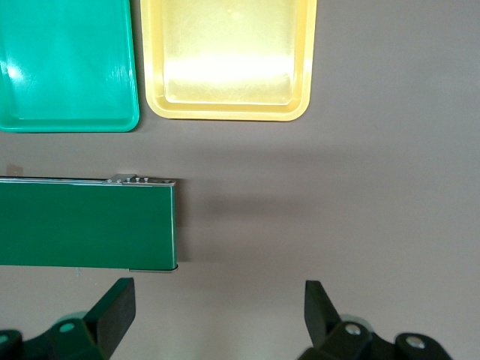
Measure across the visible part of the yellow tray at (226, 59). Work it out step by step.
Real size ~ 26.3 cm
Opposite edges: (144, 60), (311, 60)
Size in the image = 311 - 144 = 167 px
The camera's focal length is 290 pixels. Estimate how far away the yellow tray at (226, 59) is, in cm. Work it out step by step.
Distance = focal length * real size / size in the image = 290 * 26.3 / 167 = 45.7 cm
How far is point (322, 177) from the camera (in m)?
0.53
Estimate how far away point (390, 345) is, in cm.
10.2
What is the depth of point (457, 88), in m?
0.48
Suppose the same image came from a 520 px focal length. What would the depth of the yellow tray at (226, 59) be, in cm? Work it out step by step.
Distance = focal length * real size / size in the image = 520 * 26.3 / 167 = 81.9 cm
